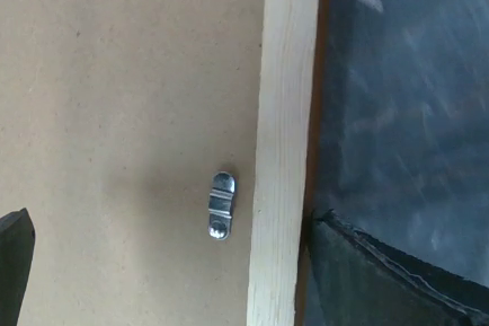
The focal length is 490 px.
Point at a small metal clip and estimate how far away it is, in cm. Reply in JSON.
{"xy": [223, 182], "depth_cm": 16.4}
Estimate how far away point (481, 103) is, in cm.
13.4
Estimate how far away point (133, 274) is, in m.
0.184
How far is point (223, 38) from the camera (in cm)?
15.7
